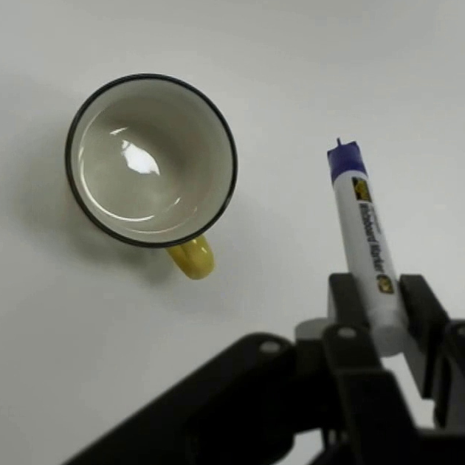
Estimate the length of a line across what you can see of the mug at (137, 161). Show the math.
Real size ≈ 9.4 cm
Endpoints: (65, 161), (237, 161)
Apparent size = 237 - 65 = 172 px
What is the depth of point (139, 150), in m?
0.367
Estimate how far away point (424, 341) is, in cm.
13.9
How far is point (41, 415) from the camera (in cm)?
36.0
